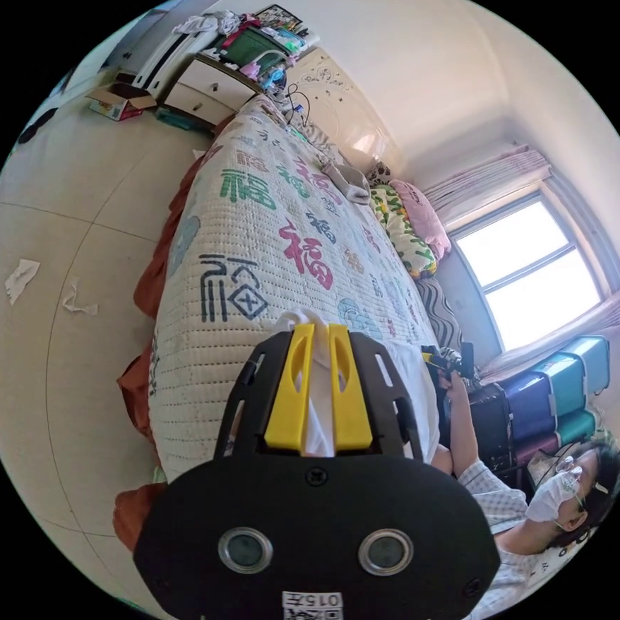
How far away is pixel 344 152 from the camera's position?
1.681 metres

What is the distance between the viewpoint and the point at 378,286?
53.8cm

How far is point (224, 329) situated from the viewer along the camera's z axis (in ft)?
0.528

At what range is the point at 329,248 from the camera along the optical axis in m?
0.392

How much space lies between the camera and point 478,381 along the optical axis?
118.3 cm

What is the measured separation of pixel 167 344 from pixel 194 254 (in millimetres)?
95

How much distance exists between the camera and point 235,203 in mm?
244

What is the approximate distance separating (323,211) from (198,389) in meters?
0.479

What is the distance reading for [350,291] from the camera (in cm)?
38.5

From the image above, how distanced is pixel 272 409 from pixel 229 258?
0.173 m

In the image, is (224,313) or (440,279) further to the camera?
(440,279)

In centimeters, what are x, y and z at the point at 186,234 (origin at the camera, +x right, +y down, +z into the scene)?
(-15.3, -9.4, 21.1)

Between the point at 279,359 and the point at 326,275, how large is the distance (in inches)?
10.13

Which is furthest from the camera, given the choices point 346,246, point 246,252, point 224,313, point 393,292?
point 393,292

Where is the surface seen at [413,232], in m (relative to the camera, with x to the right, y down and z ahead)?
(0.912, -0.702, 1.551)

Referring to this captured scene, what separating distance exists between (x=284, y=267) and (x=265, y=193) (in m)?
0.163

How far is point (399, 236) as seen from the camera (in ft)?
4.962

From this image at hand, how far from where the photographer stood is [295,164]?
0.532 metres

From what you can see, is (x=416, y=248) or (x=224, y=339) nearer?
(x=224, y=339)

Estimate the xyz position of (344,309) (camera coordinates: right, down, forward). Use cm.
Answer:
(6.0, -0.1, 33.7)

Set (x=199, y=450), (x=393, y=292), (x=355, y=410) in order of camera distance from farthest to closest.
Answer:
(x=393, y=292) > (x=199, y=450) > (x=355, y=410)

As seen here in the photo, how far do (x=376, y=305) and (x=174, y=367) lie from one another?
42.6cm
